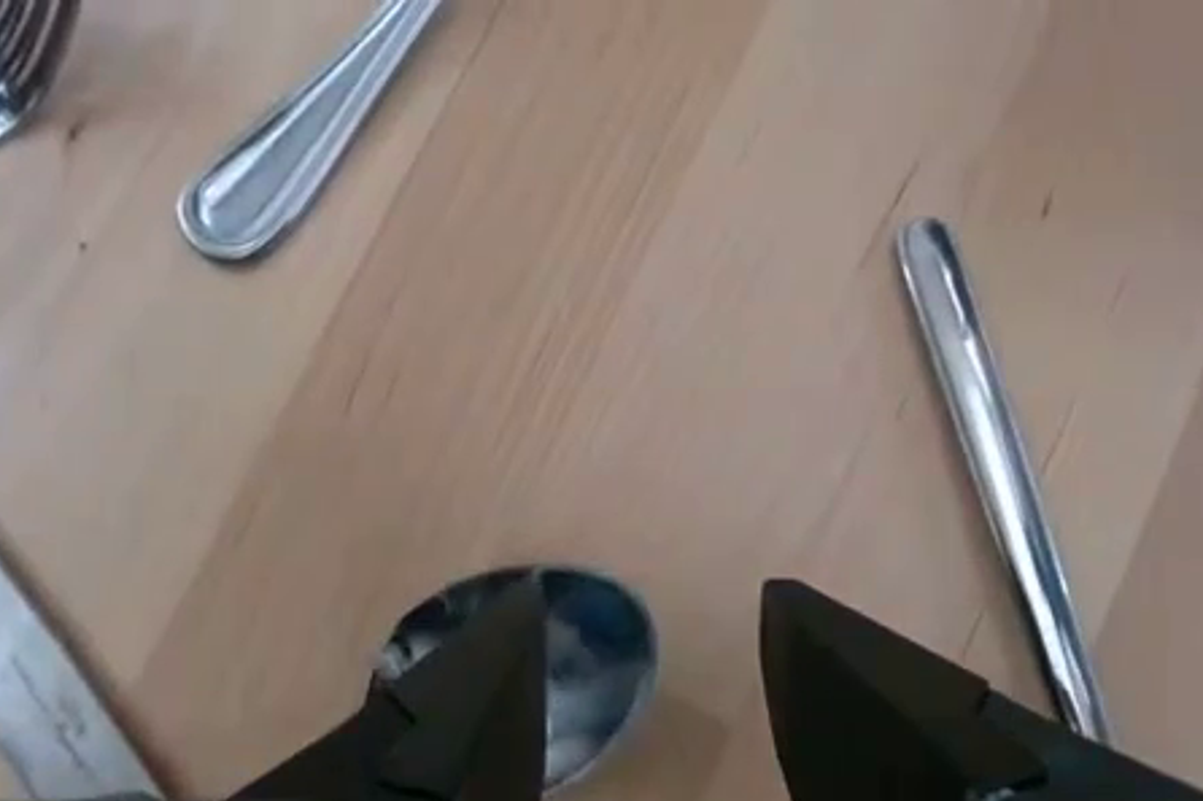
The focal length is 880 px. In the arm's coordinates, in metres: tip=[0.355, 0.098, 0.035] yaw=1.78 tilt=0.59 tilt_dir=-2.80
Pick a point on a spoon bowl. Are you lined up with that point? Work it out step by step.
Spoon bowl: at (573, 662)
Where the gripper would land: (654, 639)
Offset right in the image ≈ -0.013 m
Offset up in the image ≈ -0.003 m
Image right, in the arm's axes = (cos(yaw), sin(yaw)) = (cos(1.78), sin(1.78)) = (-0.208, 0.978)
Image up, in the arm's axes = (-sin(yaw), cos(yaw)) = (-0.978, -0.208)
Move = offset right × image right + offset up × image up = -0.013 × (-0.208, 0.978) + (-0.003) × (-0.978, -0.208) = (0.006, -0.012) m
New position = tip + move = (0.355, 0.098) + (0.006, -0.012) = (0.361, 0.086) m
Distance to move = √(0.006² + (-0.012)²) = 0.013 m
Lined up (within 0.02 m)? 0.013 < 0.02, so yes
